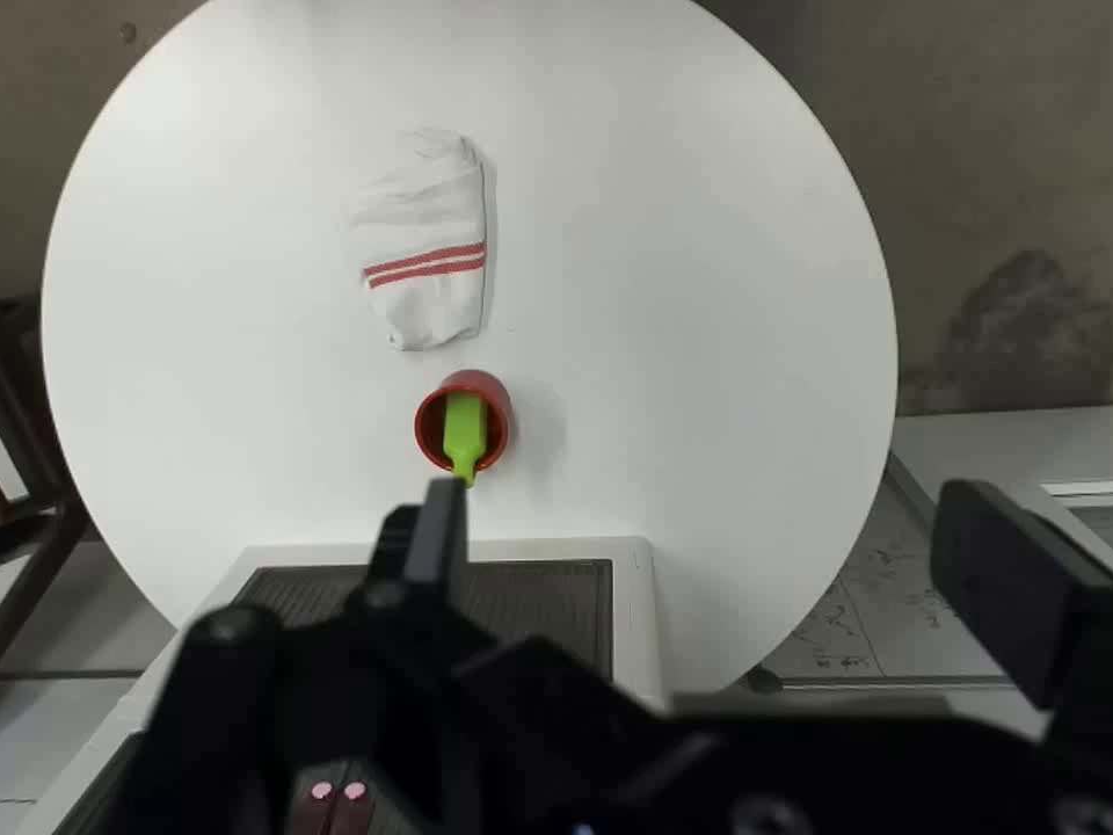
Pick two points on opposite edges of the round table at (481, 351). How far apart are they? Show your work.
Physical span ≈ 88.9 cm
Edge pixels: (44, 351), (895, 351)
Span in pixels = 895 − 44 = 851 px
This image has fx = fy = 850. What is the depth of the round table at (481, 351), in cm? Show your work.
Distance from the camera = focal length × physical span ÷ span in pixels = 850 × 88.9 ÷ 851 = 88.8 cm
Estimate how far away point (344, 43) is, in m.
0.781
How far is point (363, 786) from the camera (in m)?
0.614
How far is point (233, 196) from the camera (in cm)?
84.3
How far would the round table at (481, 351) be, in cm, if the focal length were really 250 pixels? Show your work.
Distance from the camera = focal length × physical span ÷ span in pixels = 250 × 88.9 ÷ 851 = 26.1 cm
